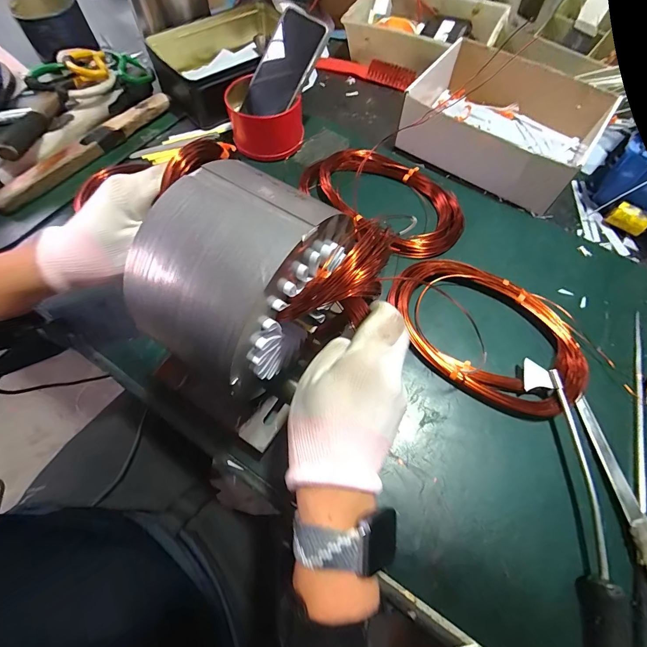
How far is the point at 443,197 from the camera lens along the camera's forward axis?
0.435 meters

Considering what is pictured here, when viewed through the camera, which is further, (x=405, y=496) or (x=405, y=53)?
(x=405, y=53)

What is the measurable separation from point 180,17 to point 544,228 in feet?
2.157

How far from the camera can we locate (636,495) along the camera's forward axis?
1.033ft

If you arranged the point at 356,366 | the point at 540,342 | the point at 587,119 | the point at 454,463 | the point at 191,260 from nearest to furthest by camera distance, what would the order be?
1. the point at 191,260
2. the point at 356,366
3. the point at 454,463
4. the point at 540,342
5. the point at 587,119

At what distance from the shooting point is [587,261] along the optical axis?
43.3cm

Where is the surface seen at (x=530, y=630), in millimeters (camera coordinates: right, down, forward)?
(167, 248, 272)

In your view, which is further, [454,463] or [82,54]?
[82,54]

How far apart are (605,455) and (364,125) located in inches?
21.46

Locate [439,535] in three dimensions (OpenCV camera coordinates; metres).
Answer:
(0.103, 0.189, 0.302)

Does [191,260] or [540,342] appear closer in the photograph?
[191,260]

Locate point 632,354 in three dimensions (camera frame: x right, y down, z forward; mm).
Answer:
(341, 34, 370)

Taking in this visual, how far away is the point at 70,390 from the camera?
45.10 inches

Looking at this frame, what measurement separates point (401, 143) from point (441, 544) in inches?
20.67

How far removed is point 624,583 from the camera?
282mm

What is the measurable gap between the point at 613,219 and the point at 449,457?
39.9 centimetres

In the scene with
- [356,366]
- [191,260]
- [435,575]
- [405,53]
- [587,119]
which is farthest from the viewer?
[405,53]

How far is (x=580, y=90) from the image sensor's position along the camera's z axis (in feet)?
1.598

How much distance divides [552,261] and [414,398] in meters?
0.265

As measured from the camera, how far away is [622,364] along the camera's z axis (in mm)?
370

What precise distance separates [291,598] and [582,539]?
0.258 meters

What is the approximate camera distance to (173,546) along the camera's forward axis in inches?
14.20

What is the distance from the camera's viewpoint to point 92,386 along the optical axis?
115.9 cm
